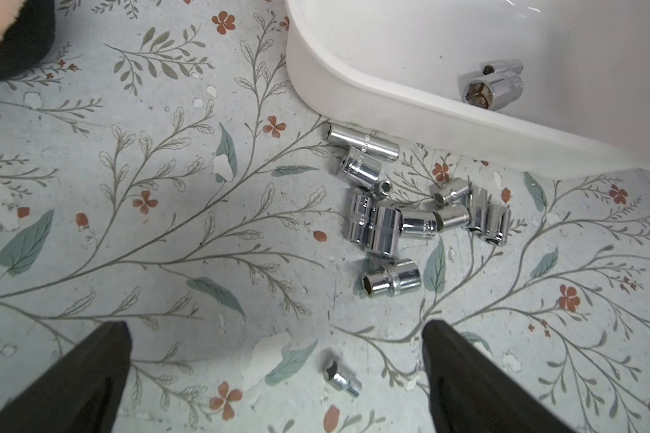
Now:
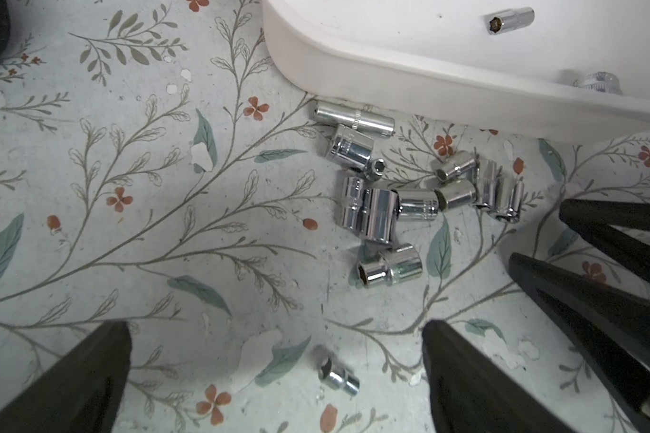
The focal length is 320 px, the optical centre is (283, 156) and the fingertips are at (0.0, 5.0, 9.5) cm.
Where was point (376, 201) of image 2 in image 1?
[381, 218]
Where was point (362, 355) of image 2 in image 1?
[364, 360]
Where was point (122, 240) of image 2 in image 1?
[146, 241]
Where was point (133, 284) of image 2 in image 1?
[154, 282]
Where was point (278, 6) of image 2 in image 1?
[306, 36]
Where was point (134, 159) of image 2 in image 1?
[160, 165]
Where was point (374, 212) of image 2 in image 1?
[379, 228]
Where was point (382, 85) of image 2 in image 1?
[390, 114]
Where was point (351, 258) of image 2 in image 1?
[356, 269]
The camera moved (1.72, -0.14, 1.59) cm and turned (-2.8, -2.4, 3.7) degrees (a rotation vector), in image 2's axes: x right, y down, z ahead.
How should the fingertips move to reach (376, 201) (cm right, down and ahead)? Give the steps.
In image 1: (381, 218)
Lens distortion: small
Corrected for the turn = (381, 218) rotated by (2.8, 2.4, -3.7) degrees = (398, 196)
Shift in x = 398 - 376 = 22 px
Pixels from centre = 398 - 283 = 115 px
Depth = (focal length · move right - pixels from centre · move ahead) / shift = (320 · 1.72 - 115 · 1.59) / 22 = (550.4 - 182.85) / 22 = 367.55 / 22 = 16.7 cm
Right of the camera ≈ 4.9 cm
Down from the camera ≈ 2.2 cm
Offset = (right, down, depth) - fingertips = (4.9, 2.2, 16.7) - (0.0, 5.0, 9.5) = (4.9, -2.8, 7.2) cm
Between the fingers? no
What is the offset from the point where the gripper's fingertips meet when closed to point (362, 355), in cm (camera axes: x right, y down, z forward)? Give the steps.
In image 1: (364, 360)
Lens distortion: small
Corrected for the turn = (364, 360) rotated by (2.8, 2.4, -3.7) degrees = (388, 335)
Shift in x = 388 - 362 = 26 px
Pixels from centre = 388 - 283 = 105 px
Depth = (focal length · move right - pixels from centre · move ahead) / shift = (320 · 1.72 - 105 · 1.59) / 26 = (550.4 - 166.95) / 26 = 383.45 / 26 = 14.7 cm
Right of the camera ≈ 3.7 cm
Down from the camera ≈ 8.6 cm
Offset = (right, down, depth) - fingertips = (3.7, 8.6, 14.7) - (0.0, 5.0, 9.5) = (3.7, 3.6, 5.2) cm
Between the fingers? no
